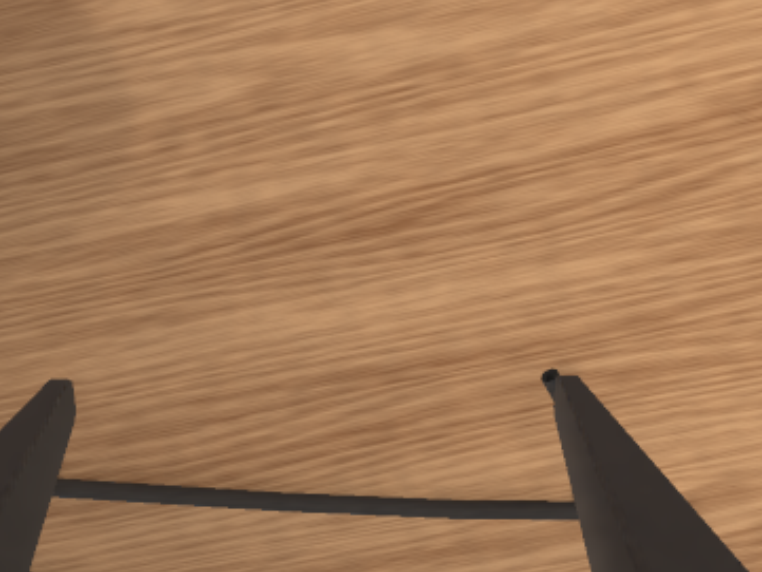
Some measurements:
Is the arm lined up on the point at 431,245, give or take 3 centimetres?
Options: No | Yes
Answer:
No
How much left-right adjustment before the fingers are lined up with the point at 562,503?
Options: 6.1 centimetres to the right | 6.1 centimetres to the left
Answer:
6.1 centimetres to the right
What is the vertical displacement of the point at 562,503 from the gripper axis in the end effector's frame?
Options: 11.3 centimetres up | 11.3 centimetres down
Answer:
11.3 centimetres down
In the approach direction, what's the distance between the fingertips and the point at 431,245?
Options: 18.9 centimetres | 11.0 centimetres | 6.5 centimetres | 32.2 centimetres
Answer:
11.0 centimetres
